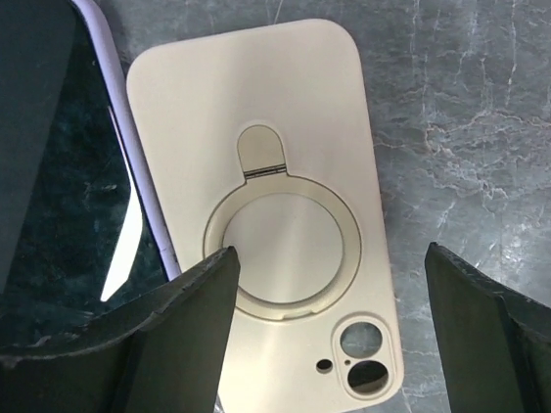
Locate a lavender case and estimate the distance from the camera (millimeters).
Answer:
(15, 156), 148 millimeters

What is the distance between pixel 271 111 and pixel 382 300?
0.272ft

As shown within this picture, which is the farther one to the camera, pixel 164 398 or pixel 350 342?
pixel 350 342

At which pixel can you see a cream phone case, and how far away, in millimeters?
[279,223], 151 millimeters

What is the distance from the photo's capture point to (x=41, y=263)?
158mm

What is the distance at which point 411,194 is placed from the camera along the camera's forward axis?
0.157 meters

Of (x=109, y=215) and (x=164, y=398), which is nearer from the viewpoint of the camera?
(x=164, y=398)

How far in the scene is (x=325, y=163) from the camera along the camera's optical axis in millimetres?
146

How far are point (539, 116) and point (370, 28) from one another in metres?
0.073

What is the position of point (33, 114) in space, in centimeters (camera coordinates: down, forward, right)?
(-2.9, 14.4, -7.5)

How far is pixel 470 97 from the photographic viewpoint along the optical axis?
14.6 cm

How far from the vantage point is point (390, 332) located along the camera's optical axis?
6.46 inches

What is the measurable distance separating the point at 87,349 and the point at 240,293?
93 mm

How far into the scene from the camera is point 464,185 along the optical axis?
15.5cm

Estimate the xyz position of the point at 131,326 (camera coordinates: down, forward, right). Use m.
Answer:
(0.023, 0.085, -0.027)

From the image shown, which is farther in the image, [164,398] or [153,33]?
[153,33]

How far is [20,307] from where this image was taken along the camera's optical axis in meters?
0.162

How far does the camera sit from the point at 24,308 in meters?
0.163

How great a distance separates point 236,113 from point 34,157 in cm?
6.6
